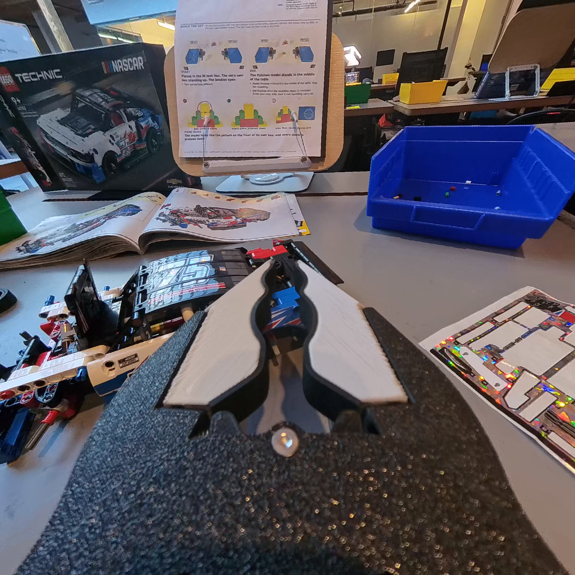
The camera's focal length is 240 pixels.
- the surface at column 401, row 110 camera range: 149 centimeters
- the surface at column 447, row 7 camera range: 441 centimeters
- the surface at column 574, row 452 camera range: 15 centimeters
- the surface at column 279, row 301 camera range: 20 centimeters
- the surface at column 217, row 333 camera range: 8 centimeters
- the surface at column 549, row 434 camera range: 15 centimeters
